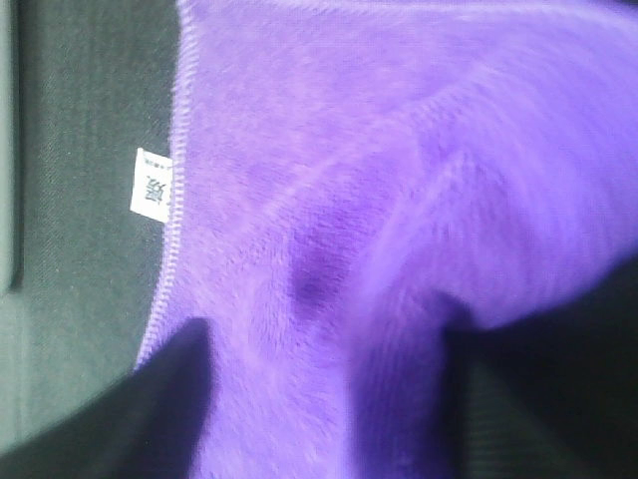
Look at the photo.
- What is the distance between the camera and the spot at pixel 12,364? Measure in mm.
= 331
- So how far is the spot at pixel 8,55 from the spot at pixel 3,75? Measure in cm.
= 1
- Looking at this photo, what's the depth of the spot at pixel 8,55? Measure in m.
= 0.26
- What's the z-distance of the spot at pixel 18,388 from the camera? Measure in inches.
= 13
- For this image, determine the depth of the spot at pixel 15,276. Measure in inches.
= 12
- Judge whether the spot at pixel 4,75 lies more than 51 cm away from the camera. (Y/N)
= N.
